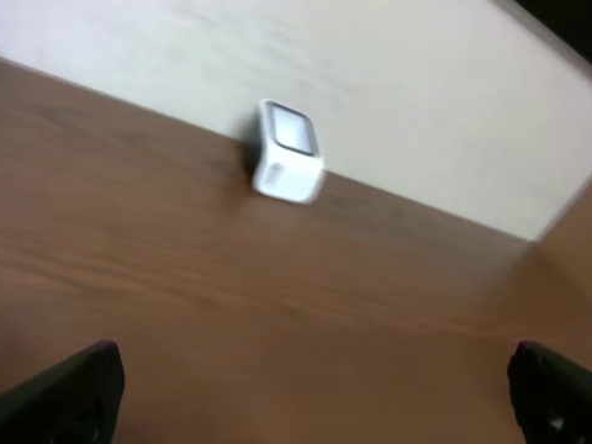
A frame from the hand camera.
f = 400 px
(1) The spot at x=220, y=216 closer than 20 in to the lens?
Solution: Yes.
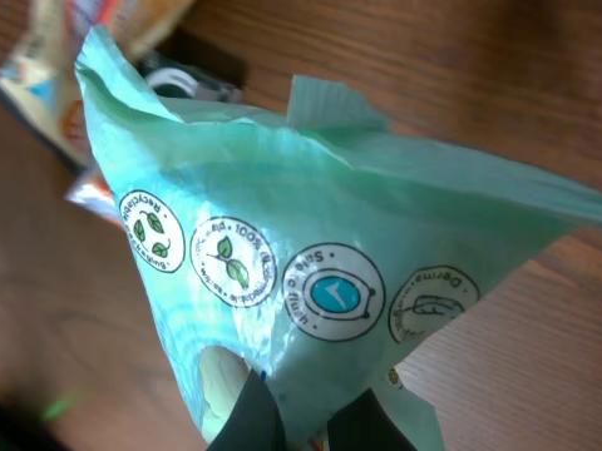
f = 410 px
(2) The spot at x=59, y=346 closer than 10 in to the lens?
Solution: No.
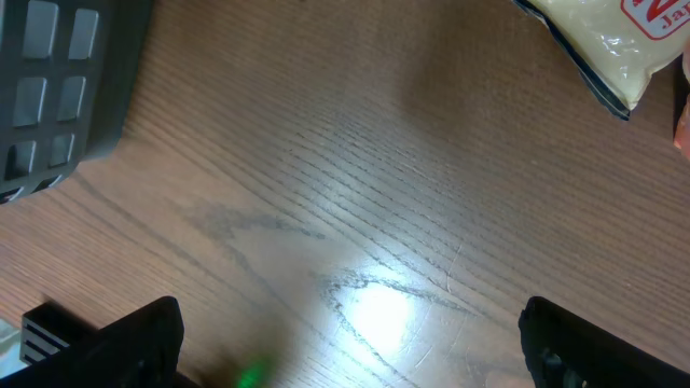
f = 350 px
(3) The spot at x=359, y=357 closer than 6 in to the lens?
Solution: No.
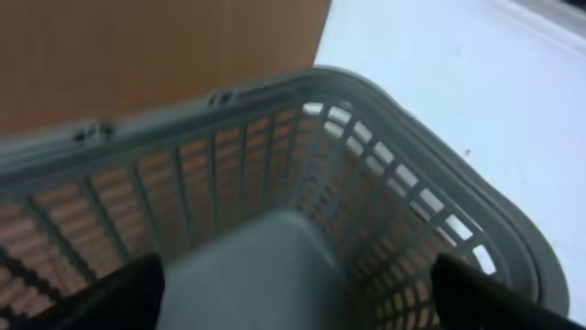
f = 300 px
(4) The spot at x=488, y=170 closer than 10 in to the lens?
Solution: No.
